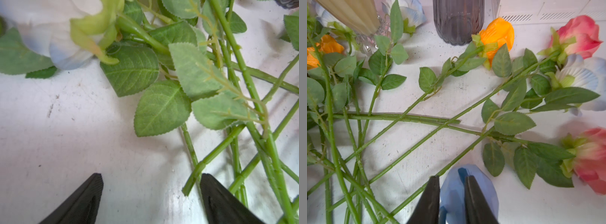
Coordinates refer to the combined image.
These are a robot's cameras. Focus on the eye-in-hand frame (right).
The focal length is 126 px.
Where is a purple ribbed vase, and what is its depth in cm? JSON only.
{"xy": [458, 21], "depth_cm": 22.7}
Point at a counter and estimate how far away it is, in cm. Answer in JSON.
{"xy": [533, 209], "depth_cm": 18.1}
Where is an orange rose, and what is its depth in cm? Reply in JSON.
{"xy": [498, 36], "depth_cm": 21.8}
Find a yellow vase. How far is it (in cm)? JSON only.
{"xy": [354, 13], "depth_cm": 21.0}
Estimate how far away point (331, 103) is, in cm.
20.7
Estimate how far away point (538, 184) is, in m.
0.190
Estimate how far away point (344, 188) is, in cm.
17.0
